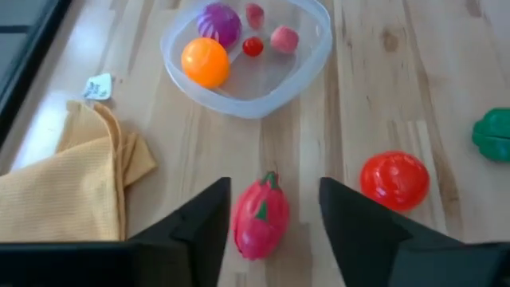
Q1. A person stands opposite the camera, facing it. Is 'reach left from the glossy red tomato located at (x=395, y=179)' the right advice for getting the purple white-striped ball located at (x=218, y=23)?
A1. no

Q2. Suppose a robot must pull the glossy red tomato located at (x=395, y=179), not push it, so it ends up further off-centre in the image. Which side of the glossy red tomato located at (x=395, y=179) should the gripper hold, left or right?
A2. right

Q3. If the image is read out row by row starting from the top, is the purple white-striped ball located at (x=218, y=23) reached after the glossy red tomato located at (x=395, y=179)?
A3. no

